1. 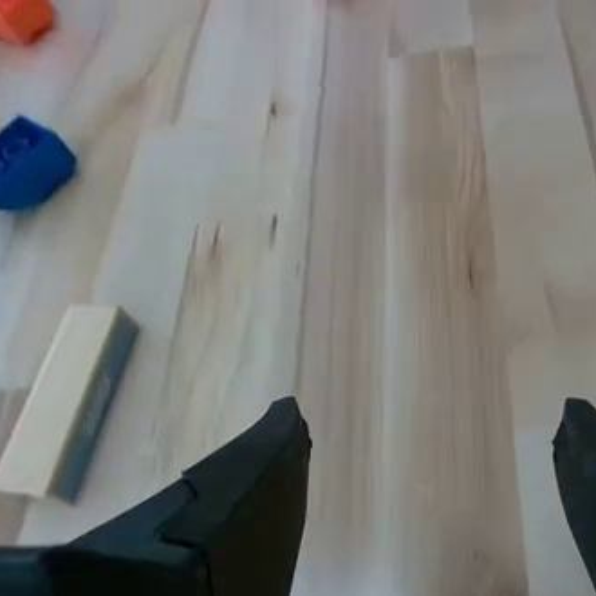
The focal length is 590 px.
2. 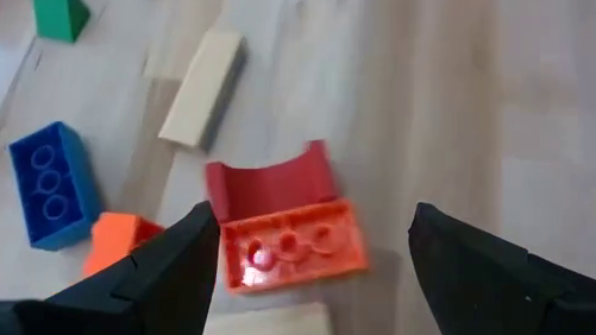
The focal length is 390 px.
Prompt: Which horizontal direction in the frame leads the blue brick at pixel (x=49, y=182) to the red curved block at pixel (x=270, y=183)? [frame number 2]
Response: right

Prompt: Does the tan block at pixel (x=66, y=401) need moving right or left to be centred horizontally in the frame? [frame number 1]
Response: right

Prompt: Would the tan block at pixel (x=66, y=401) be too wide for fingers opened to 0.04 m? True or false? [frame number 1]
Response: false

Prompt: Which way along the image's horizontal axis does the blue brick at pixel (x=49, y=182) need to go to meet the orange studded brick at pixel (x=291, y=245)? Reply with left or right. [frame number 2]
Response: right

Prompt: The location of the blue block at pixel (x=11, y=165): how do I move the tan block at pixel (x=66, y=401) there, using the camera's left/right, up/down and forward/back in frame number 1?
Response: 0.063 m left, 0.106 m up, 0.068 m forward

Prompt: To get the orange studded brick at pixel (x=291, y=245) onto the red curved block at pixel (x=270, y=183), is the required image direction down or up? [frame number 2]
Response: up

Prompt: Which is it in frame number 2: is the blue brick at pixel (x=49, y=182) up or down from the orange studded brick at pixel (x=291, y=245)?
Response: up

